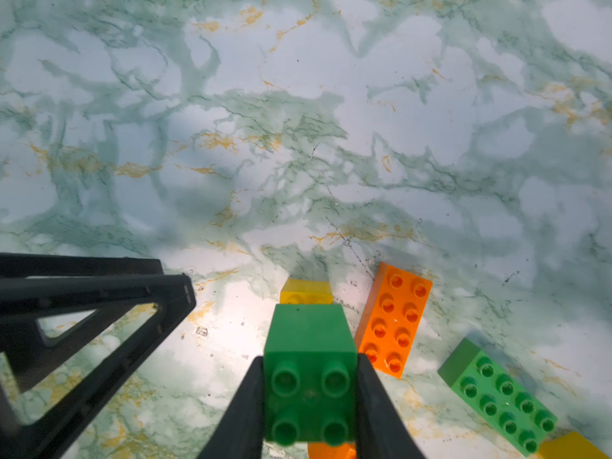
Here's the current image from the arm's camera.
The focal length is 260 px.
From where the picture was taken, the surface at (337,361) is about 0.086 m away.
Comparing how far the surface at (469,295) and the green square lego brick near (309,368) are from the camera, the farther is the surface at (469,295).
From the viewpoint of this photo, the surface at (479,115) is 0.191 m away.
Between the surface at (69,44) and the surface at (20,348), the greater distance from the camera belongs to the surface at (69,44).
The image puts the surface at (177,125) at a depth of 0.195 m.
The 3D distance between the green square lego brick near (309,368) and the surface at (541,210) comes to 0.208 m.
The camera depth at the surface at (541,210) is 0.191 m.
